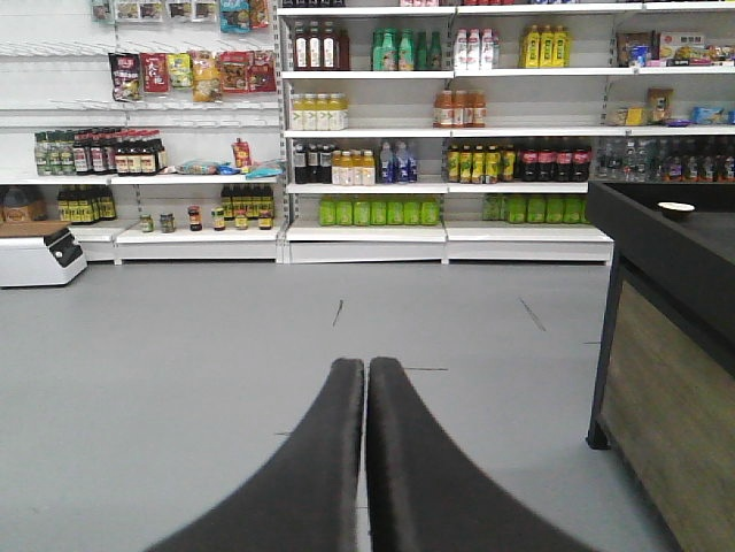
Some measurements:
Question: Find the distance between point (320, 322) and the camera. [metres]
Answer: Around 2.425 metres.

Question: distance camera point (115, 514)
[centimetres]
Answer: Roughly 139.1 centimetres.

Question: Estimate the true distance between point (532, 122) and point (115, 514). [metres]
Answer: Straight line: 2.816 metres.

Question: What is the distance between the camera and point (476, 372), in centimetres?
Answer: Approximately 202.0 centimetres.

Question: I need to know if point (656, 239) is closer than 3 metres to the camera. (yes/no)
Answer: yes

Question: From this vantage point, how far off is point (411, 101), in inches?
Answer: Depth: 128.2 inches.

